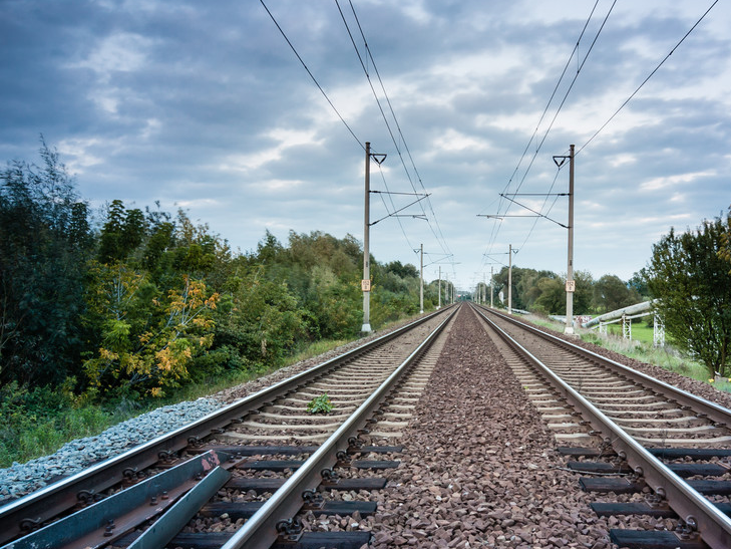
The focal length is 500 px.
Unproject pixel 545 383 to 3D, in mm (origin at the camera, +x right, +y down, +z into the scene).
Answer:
(3140, 1902, 8181)

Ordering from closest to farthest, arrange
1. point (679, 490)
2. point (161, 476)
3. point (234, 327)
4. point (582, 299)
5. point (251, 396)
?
point (679, 490)
point (161, 476)
point (251, 396)
point (234, 327)
point (582, 299)

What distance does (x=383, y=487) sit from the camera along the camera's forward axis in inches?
159

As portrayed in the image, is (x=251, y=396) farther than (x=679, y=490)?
Yes

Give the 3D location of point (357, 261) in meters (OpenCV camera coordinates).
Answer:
(-0.48, -1.51, 61.69)

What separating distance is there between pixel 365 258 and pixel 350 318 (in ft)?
12.1

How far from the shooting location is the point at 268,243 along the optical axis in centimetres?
3750

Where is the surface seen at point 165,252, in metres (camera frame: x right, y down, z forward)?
(-4.55, -0.50, 12.90)

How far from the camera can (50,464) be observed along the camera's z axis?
484 centimetres

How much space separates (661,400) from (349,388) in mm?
4792

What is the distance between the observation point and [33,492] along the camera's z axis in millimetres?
4311

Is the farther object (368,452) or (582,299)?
(582,299)

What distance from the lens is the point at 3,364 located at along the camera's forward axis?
9109 millimetres

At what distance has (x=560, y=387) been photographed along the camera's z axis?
24.1ft

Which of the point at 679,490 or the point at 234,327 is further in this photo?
the point at 234,327

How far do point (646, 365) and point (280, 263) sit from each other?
83.8 feet

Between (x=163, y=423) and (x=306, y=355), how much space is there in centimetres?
897

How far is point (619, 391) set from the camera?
727 centimetres

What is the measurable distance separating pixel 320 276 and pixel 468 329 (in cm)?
991

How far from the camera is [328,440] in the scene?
4709mm

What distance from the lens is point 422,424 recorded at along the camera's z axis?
600cm

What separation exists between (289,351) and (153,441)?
12.7 meters

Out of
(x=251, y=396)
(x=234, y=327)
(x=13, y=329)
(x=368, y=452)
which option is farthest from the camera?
(x=234, y=327)
